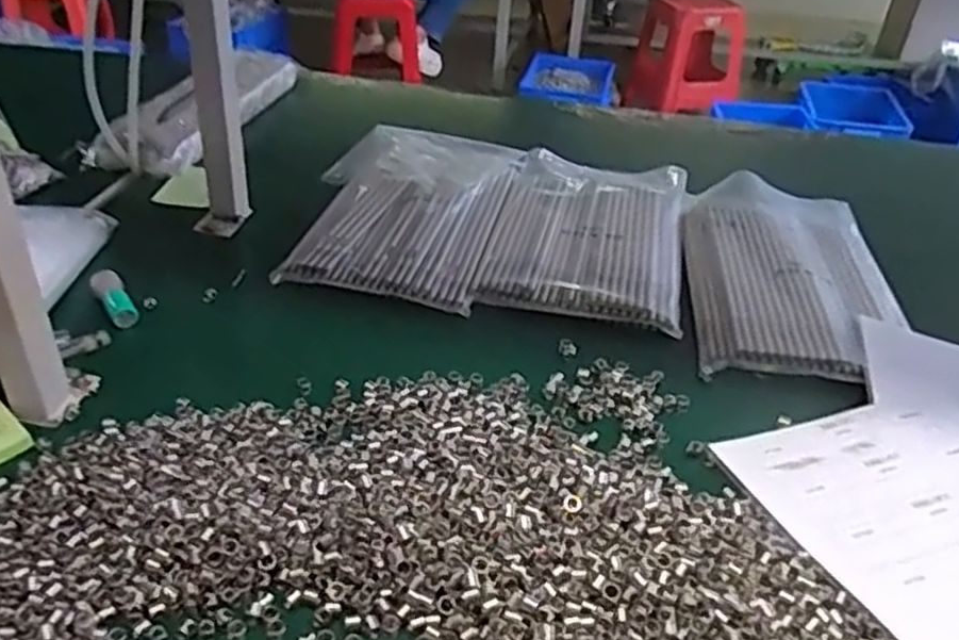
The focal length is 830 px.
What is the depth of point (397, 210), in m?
0.84
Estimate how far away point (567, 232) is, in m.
0.82
